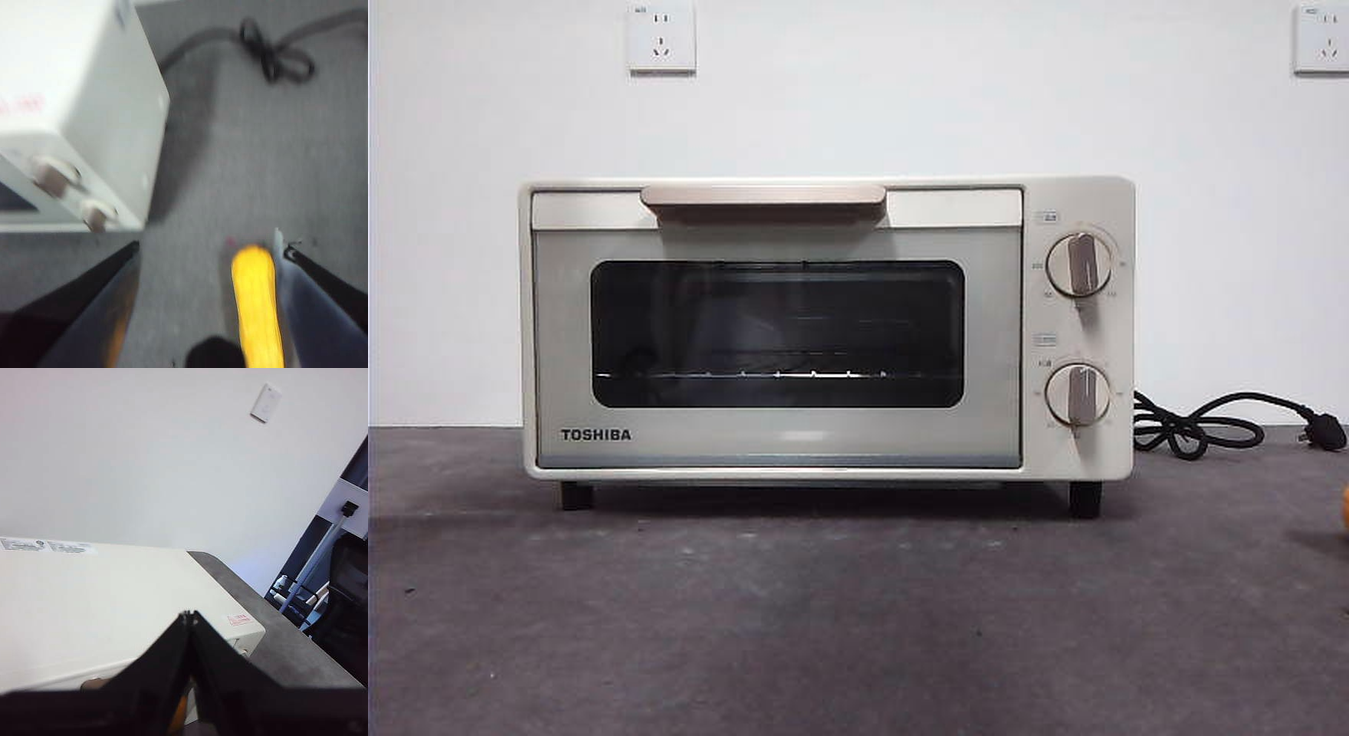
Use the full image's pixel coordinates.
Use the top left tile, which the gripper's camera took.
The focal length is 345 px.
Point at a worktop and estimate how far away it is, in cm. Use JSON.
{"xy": [343, 176], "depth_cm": 40.5}
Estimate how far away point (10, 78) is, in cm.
27.1
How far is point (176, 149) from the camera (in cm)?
46.9
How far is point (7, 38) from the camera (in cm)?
30.1
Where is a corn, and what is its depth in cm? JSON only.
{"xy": [257, 304], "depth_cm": 31.2}
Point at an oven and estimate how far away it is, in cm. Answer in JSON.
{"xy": [43, 99], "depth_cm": 25.1}
